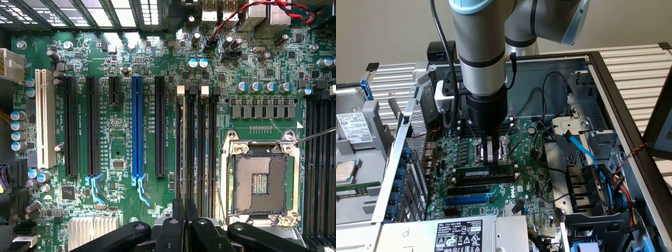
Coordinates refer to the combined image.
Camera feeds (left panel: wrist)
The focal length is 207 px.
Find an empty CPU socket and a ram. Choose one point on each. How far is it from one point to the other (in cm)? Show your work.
Empty CPU socket: pixel (260, 181), depth ≈ 19.7 cm
Ram: pixel (185, 157), depth ≈ 19.4 cm
Difference in the image plane ≈ 7.6 cm
Depth difference = 19.7 − 19.4 = 0.3 cm
Straight-line distance = √(difference in the image plane² + depth difference²) = √(7.6² + 0.3²) = 7.6 cm
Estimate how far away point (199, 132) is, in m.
0.19
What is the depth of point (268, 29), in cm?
17.3
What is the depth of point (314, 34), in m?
0.19
